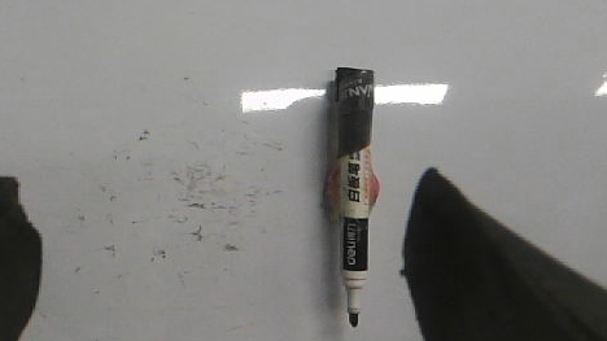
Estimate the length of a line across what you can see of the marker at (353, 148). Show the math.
True span ≈ 12.3 cm
Edge pixels: (350, 68), (361, 294)
Span in pixels = √((361 - 350)² + (294 - 68)²) = 226 px
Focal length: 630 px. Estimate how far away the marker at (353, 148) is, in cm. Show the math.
Distance from the camera = focal length · true span / span in pixels = 630 · 12.3 / 226 = 34.3 cm
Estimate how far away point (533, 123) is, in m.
0.384
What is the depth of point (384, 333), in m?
0.374
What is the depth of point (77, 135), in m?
0.368
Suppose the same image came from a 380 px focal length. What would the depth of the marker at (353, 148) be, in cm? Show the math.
Distance from the camera = focal length · true span / span in pixels = 380 · 12.3 / 226 = 20.7 cm
